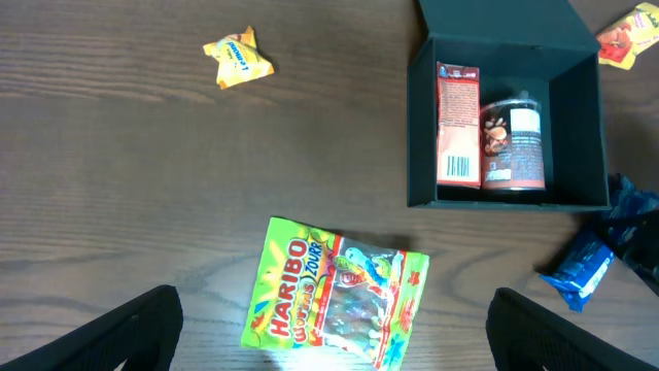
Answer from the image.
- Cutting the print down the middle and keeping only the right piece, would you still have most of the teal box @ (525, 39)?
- Yes
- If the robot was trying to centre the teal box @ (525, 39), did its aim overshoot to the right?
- No
